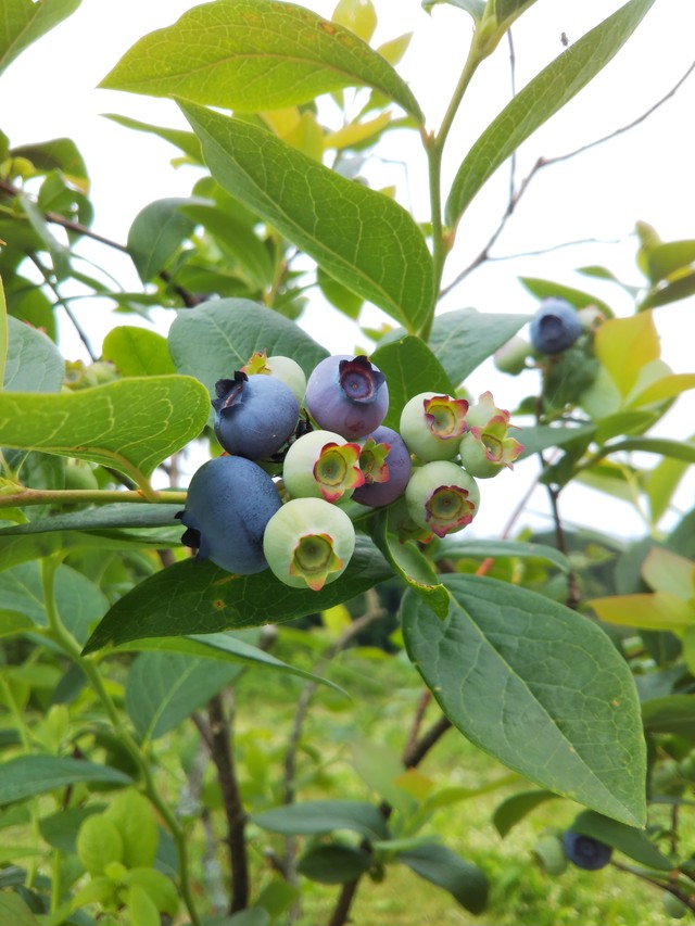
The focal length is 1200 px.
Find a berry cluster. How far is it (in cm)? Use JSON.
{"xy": [331, 466], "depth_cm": 15.0}
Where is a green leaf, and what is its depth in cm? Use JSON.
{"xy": [226, 599], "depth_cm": 16.6}
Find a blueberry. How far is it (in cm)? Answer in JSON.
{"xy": [229, 514], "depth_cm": 14.8}
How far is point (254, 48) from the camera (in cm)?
19.0
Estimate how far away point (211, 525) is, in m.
0.148
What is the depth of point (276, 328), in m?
0.190
